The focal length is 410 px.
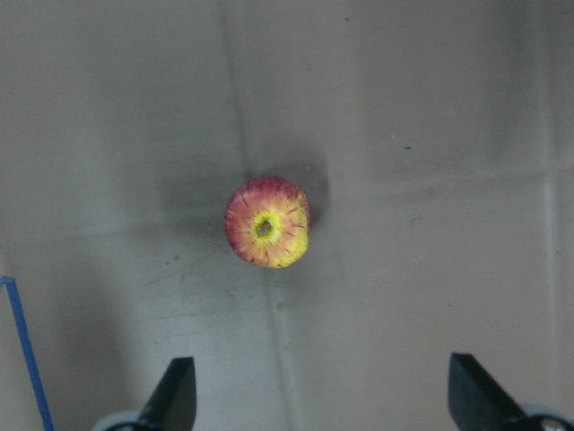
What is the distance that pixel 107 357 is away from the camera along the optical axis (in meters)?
0.381

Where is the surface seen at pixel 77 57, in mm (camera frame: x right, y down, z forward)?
(-176, -127, 338)

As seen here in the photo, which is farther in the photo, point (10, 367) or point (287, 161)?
point (10, 367)

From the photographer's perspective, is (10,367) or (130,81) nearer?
(130,81)

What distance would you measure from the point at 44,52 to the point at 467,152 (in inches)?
14.08

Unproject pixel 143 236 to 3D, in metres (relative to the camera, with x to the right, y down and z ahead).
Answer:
(-0.129, 0.021, 0.361)

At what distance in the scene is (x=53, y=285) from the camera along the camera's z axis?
0.371 meters

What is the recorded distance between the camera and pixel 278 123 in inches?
13.47

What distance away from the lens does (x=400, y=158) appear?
0.344 metres

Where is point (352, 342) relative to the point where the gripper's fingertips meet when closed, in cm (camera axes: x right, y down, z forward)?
(4.2, 5.6, 21.2)

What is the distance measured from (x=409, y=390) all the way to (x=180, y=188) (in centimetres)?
27.3

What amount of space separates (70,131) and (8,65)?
0.240 ft

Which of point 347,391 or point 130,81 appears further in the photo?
point 347,391

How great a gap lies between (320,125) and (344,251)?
0.109 metres

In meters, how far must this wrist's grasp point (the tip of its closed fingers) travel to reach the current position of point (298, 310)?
0.210

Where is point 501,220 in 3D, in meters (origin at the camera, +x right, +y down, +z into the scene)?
(0.177, 0.007, 0.349)

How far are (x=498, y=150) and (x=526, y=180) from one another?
0.035 meters

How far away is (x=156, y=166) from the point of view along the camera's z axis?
0.351 m

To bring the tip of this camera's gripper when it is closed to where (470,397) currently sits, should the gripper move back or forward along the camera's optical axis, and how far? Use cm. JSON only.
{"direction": "back", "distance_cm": 3.2}

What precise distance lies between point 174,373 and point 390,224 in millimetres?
255

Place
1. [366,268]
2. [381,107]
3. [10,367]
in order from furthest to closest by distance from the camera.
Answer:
1. [10,367]
2. [366,268]
3. [381,107]

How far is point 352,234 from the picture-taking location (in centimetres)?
35.6

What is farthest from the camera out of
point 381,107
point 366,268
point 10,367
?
point 10,367

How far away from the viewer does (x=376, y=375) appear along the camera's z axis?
376mm

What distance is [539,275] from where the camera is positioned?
1.168 feet

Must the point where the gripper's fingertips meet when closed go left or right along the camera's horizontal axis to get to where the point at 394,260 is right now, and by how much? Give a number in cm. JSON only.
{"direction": "right", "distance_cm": 7.7}

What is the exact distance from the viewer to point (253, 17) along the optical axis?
12.98 inches
